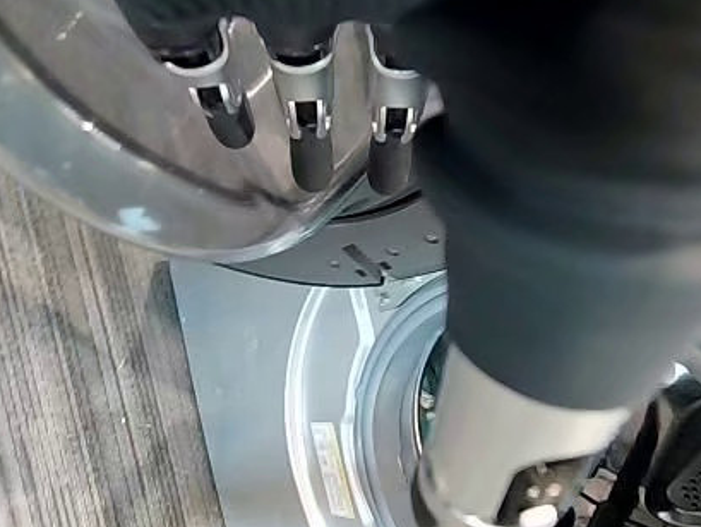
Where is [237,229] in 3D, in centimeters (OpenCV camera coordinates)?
(-5.9, -1.8, 28.1)

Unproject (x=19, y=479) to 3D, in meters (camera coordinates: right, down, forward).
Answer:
(-0.306, 0.201, 0.501)

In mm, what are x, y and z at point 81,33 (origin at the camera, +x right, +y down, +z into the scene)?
(-122, -104, 249)

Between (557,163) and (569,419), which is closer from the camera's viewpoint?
(557,163)

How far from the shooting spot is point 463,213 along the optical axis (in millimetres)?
74

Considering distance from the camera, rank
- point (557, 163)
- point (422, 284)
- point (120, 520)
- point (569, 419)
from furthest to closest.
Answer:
point (120, 520), point (422, 284), point (569, 419), point (557, 163)

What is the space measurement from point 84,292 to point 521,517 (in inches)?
22.15

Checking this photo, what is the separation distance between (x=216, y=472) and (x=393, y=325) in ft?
0.98

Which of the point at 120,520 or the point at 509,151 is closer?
the point at 509,151

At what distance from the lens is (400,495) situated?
476mm

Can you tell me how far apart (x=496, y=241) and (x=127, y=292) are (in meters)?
0.60

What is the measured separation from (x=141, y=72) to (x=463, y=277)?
0.747 feet

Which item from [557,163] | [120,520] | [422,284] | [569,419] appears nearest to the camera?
[557,163]

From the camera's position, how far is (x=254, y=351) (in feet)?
1.77

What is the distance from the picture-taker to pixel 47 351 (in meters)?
0.54

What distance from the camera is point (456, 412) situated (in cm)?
10.2

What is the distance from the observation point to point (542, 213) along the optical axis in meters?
0.07

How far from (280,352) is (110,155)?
0.939 ft

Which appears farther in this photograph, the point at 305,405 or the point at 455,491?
the point at 305,405

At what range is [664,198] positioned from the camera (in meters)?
0.06

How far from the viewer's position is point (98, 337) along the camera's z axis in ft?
1.89

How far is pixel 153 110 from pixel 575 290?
244 millimetres

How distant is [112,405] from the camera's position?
0.57 meters
